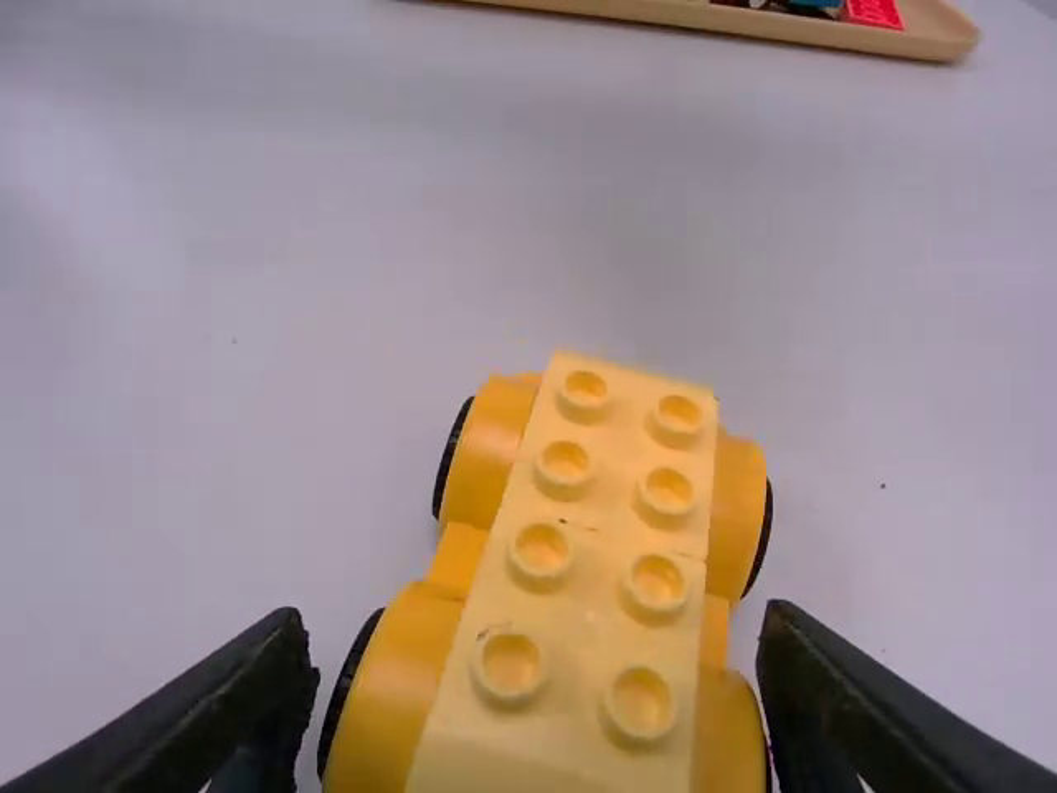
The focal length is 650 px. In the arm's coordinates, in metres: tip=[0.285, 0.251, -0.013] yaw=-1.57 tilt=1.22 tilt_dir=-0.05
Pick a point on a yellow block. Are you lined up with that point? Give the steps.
Yellow block: at (567, 694)
Spot straight below the gripper: (535, 641)
Gap right in the picture ≈ 0.002 m
Gap up in the picture ≈ -0.012 m
Picture right, in the arm's axes = (cos(yaw), sin(yaw)) = (cos(-1.57), sin(-1.57)) = (0.001, -1.000)
Picture up, in the arm's axes = (-sin(yaw), cos(yaw)) = (1.000, 0.001)
Move = gap right × picture right + gap up × picture up = 0.002 × (0.001, -1.000) + (-0.012) × (1.000, 0.001) = (-0.012, -0.002) m
Target = tip + move = (0.285, 0.251) + (-0.012, -0.002) = (0.273, 0.249) m
Length of the move = √((-0.012)² + (-0.002)²) = 0.012 m
Lined up (within 0.02 m)? 0.012 < 0.02, so yes
